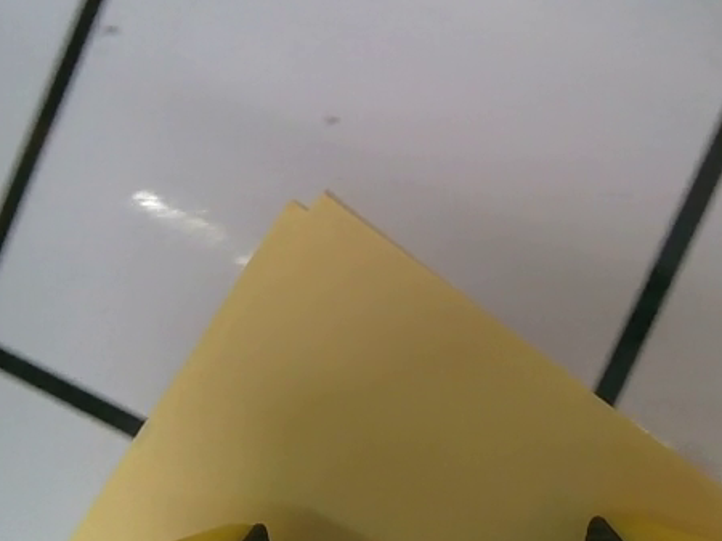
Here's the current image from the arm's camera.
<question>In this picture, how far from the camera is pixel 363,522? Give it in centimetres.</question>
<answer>9.5 centimetres</answer>
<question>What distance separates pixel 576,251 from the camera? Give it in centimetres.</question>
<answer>9.2 centimetres</answer>
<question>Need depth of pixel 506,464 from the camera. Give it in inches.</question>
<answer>3.6 inches</answer>
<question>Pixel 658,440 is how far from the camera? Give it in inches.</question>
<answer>3.5 inches</answer>
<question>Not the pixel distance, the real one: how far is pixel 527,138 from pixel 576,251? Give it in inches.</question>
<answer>0.7 inches</answer>
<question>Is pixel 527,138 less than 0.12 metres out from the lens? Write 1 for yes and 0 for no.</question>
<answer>1</answer>
